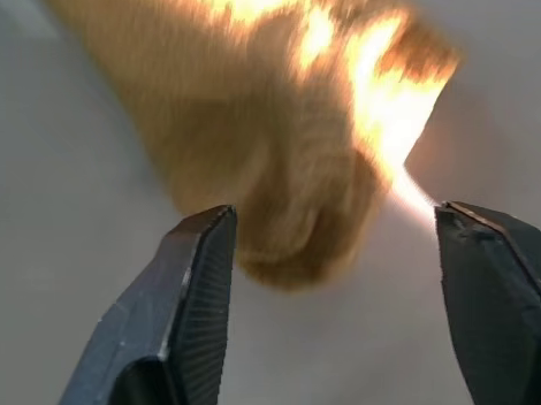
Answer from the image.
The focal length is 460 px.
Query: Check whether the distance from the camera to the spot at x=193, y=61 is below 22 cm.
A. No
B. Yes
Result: B
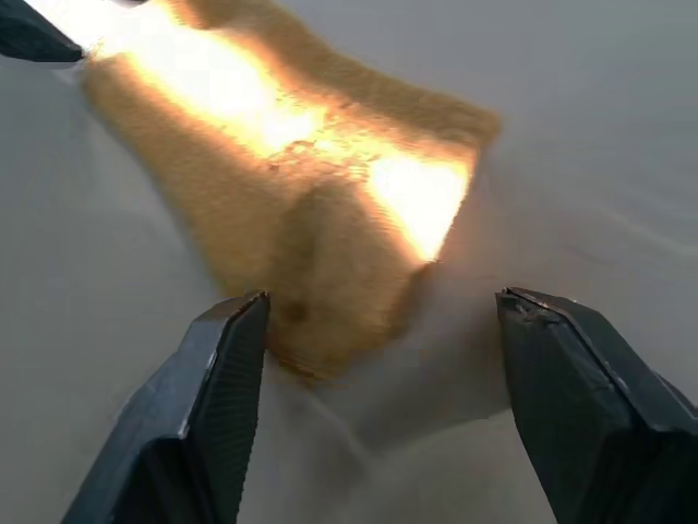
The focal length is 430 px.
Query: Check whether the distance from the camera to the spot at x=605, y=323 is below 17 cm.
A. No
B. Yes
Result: B
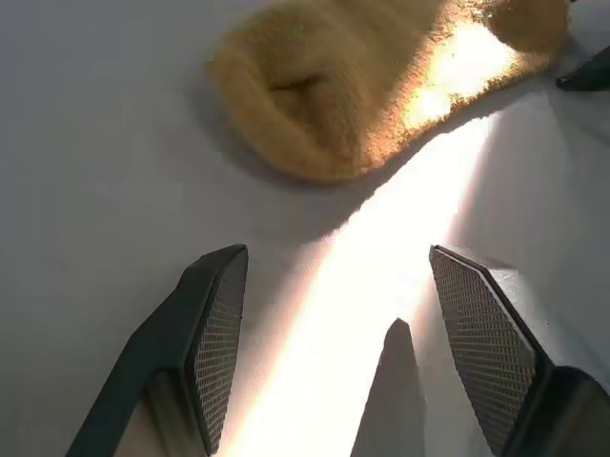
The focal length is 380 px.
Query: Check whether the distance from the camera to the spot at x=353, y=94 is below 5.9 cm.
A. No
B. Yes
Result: A
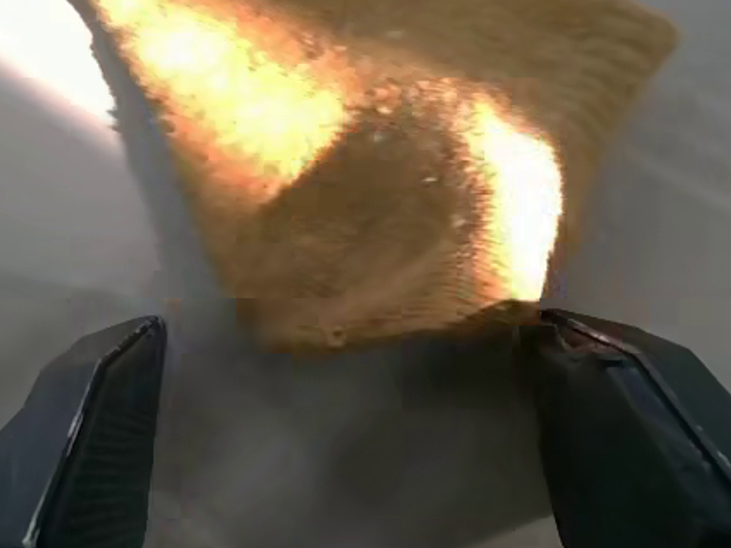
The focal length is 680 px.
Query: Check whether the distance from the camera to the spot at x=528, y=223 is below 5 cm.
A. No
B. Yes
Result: A
